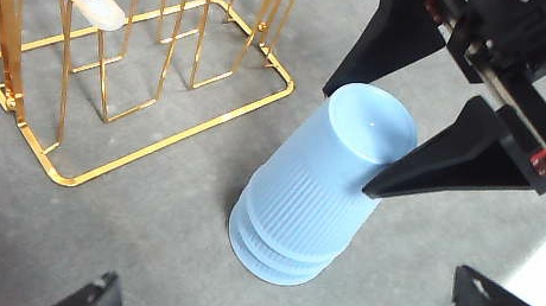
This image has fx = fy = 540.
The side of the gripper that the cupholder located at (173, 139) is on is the left.
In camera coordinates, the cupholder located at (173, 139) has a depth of 0.44 m.
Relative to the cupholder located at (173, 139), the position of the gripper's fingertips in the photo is lower.
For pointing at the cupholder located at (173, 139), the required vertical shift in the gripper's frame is down.
